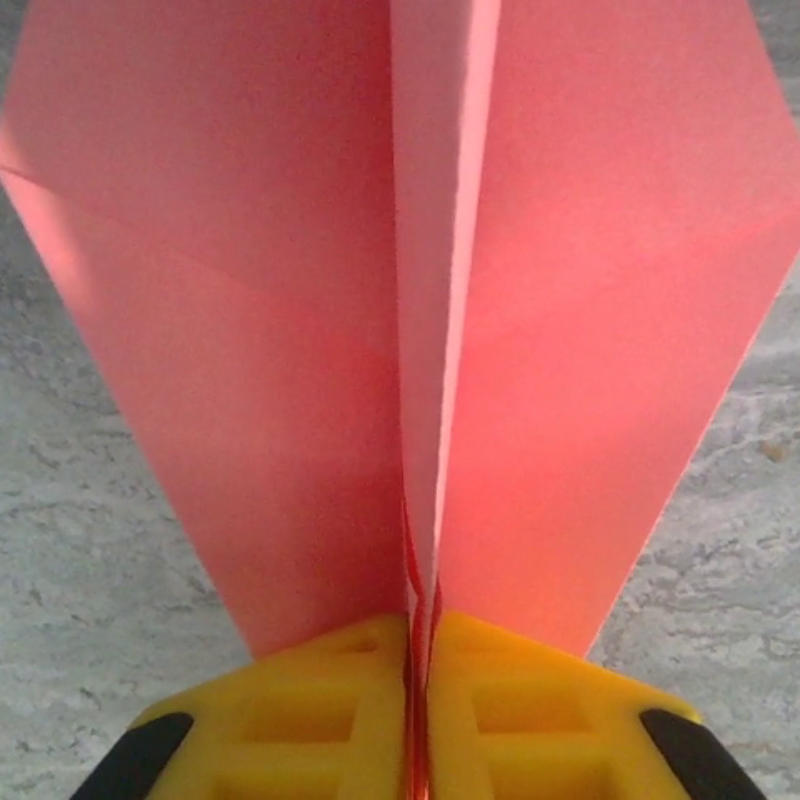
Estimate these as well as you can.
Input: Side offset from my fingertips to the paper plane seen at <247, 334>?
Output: Left 0.7 in
